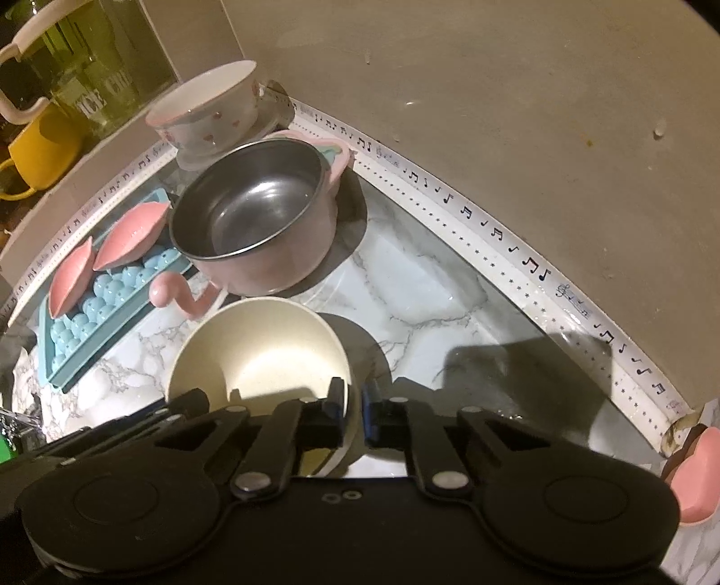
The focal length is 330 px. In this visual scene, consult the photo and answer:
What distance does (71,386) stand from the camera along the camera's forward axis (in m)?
0.262

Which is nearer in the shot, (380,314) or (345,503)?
(345,503)

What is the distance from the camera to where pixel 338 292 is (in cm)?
25.1

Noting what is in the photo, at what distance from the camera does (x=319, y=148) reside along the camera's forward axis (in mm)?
239

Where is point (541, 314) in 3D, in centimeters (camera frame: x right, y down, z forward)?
(9.9, 0.5, 15.7)

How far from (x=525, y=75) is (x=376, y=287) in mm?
178

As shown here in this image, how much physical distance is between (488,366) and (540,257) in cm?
8.1

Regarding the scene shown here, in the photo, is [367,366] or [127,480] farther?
[367,366]

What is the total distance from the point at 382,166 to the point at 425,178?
0.041m

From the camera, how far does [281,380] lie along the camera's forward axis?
0.190 metres

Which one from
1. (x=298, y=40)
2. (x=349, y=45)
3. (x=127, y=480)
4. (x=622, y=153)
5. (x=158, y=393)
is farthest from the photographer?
(x=158, y=393)

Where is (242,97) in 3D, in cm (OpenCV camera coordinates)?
(-9.2, -17.3, 23.0)

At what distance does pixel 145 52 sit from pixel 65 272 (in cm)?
26.7

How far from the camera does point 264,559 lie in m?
0.038

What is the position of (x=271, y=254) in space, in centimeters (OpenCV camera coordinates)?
(-5.0, -3.1, 20.2)

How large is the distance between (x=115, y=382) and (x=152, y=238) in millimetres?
141

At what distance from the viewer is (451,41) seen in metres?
0.104

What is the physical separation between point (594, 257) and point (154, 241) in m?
0.338

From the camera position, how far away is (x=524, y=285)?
0.165 m

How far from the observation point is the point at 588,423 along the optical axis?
0.162 meters

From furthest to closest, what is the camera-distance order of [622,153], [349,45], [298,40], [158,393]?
[158,393] → [298,40] → [349,45] → [622,153]

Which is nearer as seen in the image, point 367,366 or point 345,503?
point 345,503

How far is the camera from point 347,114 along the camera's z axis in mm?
223
